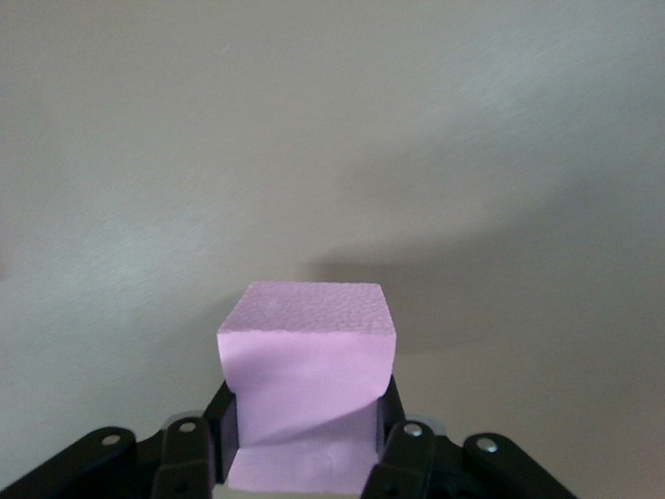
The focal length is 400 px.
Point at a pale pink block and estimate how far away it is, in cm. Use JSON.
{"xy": [308, 347], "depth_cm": 13.1}
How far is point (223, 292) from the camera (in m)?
0.241
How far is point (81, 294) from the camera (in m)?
0.241
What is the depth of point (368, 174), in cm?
23.2
